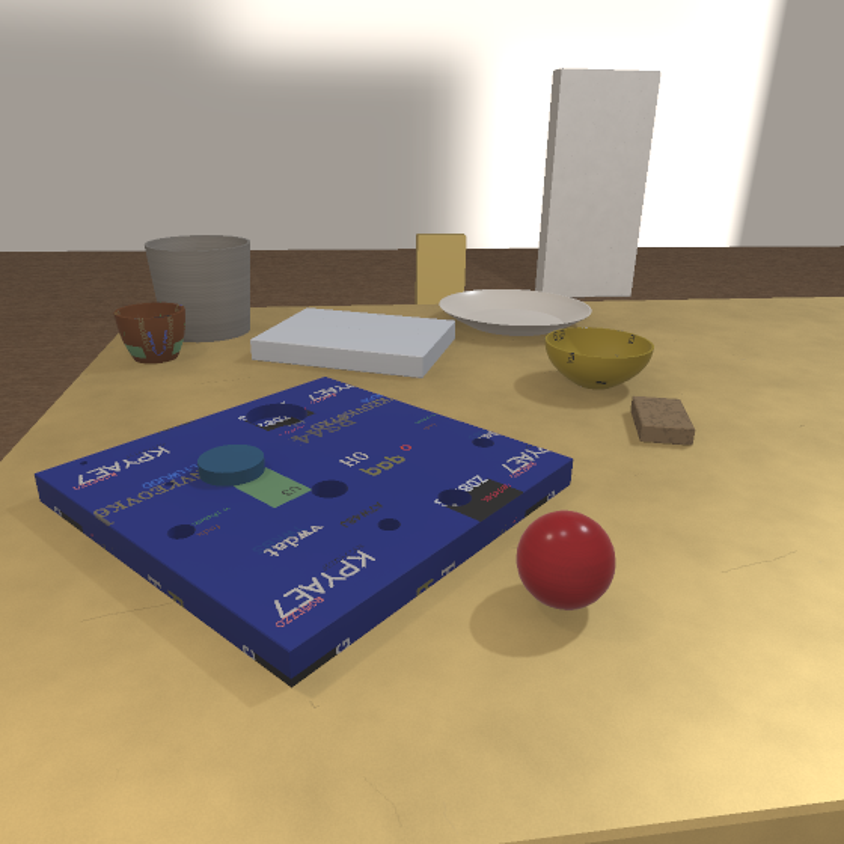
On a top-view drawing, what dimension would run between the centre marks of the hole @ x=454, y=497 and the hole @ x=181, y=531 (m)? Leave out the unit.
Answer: 0.136
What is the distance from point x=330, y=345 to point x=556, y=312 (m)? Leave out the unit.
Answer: 0.292
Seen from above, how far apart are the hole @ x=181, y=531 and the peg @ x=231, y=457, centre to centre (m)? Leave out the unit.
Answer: 0.063
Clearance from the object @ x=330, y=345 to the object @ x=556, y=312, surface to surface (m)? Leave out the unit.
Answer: 0.012
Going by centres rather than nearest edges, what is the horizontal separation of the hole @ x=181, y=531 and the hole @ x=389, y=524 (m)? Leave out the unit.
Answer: 0.098
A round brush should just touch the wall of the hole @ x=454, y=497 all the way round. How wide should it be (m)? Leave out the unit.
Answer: 0.018
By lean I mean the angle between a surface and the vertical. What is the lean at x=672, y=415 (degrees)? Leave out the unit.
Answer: 90
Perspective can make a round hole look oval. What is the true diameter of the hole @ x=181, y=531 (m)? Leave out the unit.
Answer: 0.013
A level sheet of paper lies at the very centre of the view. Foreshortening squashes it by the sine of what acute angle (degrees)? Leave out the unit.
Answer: 23
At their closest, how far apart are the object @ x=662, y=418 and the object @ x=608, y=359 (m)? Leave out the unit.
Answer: 0.025
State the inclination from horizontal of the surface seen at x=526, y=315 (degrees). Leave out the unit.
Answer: 1
